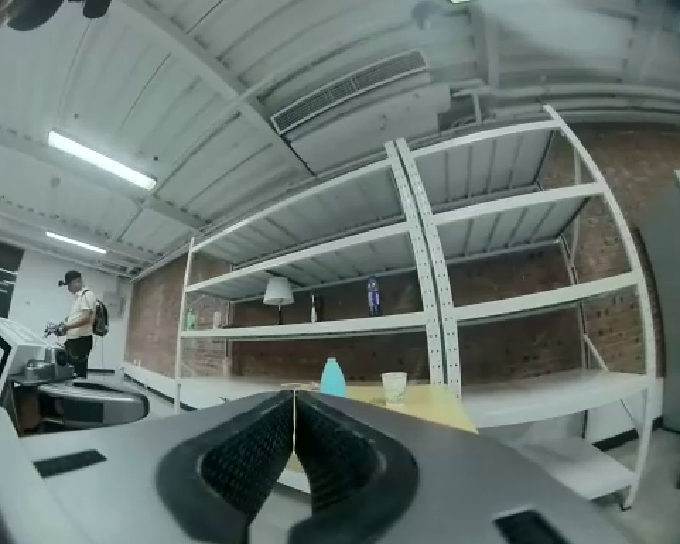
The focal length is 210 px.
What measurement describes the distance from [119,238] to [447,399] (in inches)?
200.20

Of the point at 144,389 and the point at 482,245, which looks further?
the point at 144,389

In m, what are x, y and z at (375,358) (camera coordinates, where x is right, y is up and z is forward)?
(0.264, -0.607, 1.466)

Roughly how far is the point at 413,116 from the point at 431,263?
1.33 m

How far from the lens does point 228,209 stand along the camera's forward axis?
2.78 m

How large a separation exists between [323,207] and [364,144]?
31.39 inches

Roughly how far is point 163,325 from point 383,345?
3.55 metres

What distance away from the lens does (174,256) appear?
10.188ft

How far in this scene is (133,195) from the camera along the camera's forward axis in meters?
1.86

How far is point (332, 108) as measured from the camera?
1.46 meters

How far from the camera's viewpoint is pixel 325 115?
4.949ft

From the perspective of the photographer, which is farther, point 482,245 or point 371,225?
point 371,225

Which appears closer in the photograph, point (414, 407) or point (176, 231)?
point (414, 407)

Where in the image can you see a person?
(75,321)

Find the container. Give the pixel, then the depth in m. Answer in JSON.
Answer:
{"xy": [332, 379], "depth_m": 0.565}

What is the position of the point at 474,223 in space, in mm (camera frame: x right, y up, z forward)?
(653, 233, 981)

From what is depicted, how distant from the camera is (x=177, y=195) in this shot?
226.9 cm

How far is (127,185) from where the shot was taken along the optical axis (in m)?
1.79

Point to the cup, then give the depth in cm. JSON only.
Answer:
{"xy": [395, 385], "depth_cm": 54.7}

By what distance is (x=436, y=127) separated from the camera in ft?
5.22
